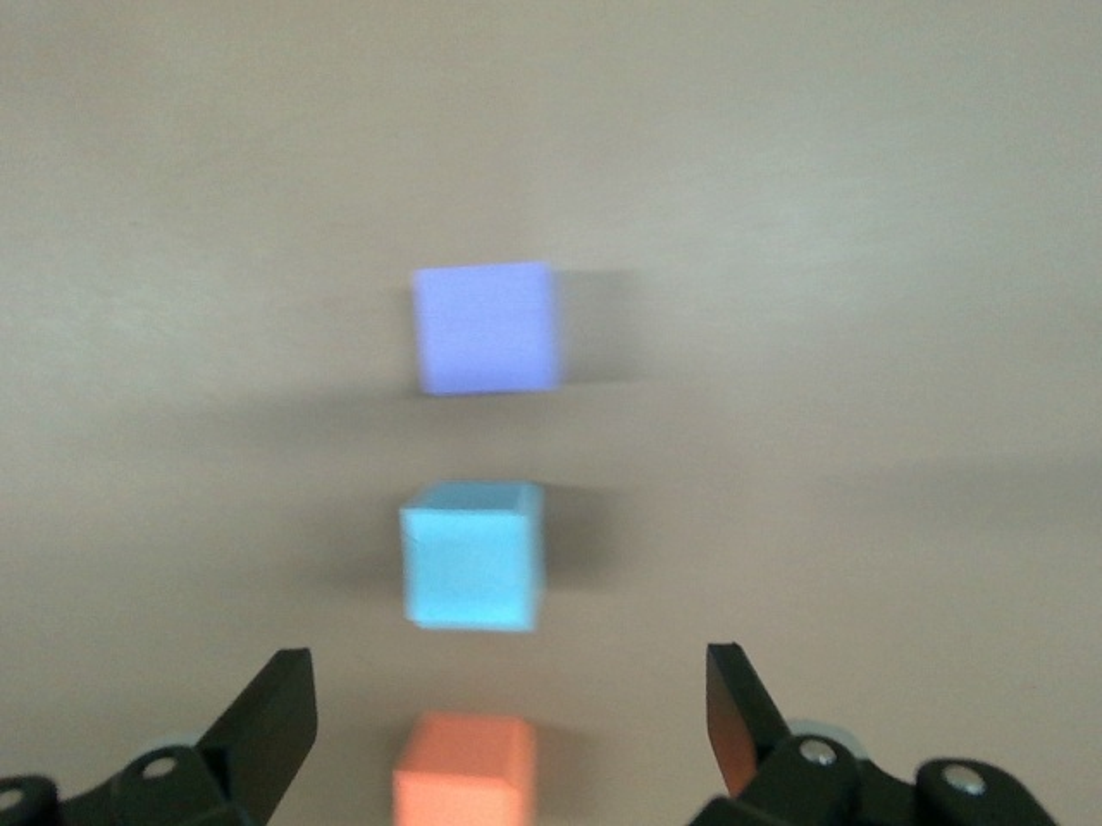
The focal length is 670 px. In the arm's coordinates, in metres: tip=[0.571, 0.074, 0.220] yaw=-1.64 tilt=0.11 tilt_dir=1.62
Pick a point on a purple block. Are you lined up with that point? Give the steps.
Purple block: at (488, 329)
Where the gripper would land: (574, 470)
Offset right in the image ≈ -0.035 m
Offset up in the image ≈ 0.081 m
Image right, in the arm's axes = (cos(yaw), sin(yaw)) = (cos(-1.64), sin(-1.64)) = (-0.069, -0.998)
Image up, in the arm's axes = (-sin(yaw), cos(yaw)) = (0.998, -0.069)
Move = offset right · image right + offset up · image up = -0.035 · (-0.069, -0.998) + 0.081 · (0.998, -0.069) = (0.083, 0.029) m
Goal = tip + move = (0.571, 0.074) + (0.083, 0.029) = (0.654, 0.103) m
Length of the move = √(0.083² + 0.029²) = 0.088 m
Lined up (within 0.02 m)? 0.088 ≥ 0.02, so no
